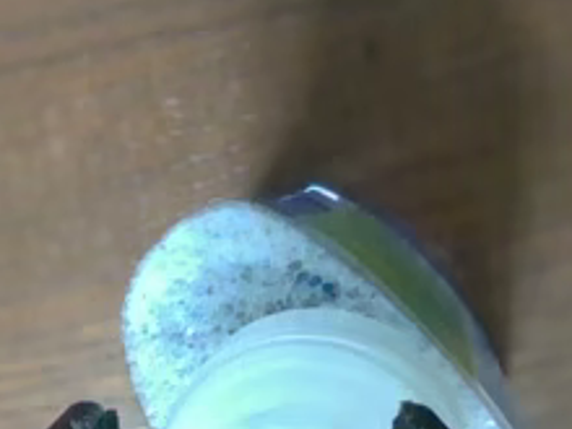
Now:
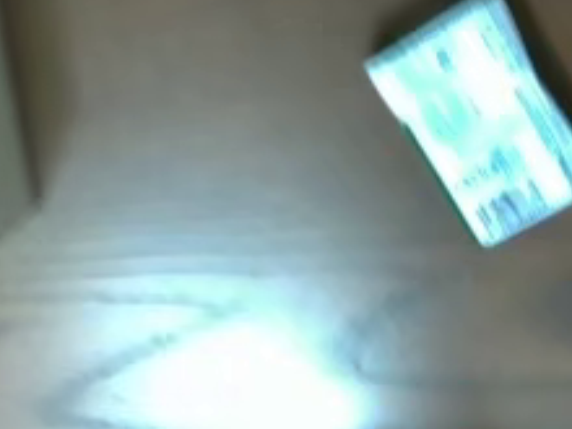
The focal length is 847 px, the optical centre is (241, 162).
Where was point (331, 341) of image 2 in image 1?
out of view
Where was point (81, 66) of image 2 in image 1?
out of view
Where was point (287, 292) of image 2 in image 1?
out of view
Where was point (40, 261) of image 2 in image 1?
out of view
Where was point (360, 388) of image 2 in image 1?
out of view
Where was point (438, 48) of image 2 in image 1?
out of view
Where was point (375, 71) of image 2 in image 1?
out of view
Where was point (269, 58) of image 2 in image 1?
out of view
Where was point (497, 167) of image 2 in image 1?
out of view
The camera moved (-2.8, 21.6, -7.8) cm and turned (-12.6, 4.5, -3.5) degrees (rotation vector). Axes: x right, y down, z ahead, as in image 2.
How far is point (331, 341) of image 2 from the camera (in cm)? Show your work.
In image 1: out of view, so can't triangulate
Depth ≈ 37.9 cm
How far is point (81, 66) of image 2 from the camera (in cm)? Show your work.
In image 1: out of view, so can't triangulate
Depth ≈ 36.6 cm
